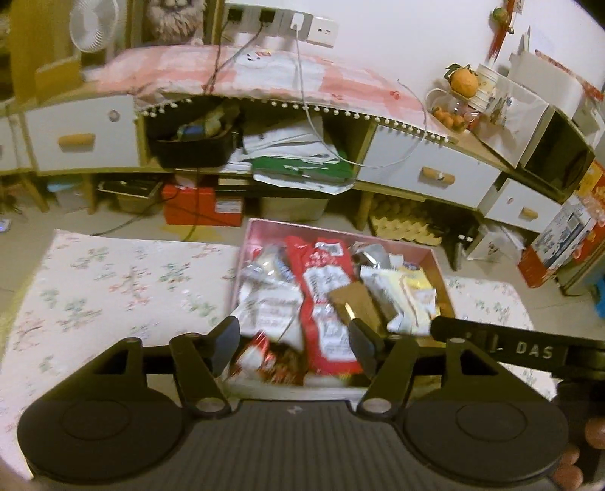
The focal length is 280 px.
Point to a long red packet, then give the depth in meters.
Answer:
(325, 302), 0.242 meters

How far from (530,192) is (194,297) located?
1.049m

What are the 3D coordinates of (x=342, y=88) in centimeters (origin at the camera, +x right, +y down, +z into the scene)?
(11.0, -38.5, 55.1)

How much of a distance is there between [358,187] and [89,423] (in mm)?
750

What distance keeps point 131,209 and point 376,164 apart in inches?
27.72

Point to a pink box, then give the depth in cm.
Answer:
(432, 262), 35.0 cm

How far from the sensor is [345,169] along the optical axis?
0.657m

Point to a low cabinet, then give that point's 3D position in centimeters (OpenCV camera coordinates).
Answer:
[427, 170], at (36.1, -23.7, 67.3)

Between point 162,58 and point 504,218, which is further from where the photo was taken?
point 504,218

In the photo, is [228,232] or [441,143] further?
[228,232]

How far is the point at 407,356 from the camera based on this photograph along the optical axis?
8.4 cm

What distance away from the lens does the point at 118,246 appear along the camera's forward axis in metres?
0.307

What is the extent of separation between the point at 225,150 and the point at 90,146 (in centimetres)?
35.6

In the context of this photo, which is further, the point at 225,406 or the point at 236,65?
the point at 236,65

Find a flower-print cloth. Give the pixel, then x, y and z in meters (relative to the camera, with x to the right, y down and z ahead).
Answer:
(114, 287), at (-0.202, 0.033, 0.269)

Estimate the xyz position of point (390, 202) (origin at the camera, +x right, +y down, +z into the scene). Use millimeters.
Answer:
(350, -202, 966)

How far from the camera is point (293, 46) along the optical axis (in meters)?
0.646

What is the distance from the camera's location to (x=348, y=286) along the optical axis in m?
0.248

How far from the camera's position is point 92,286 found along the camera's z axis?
261 mm

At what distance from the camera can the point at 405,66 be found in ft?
2.269

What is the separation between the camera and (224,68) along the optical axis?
0.492 m
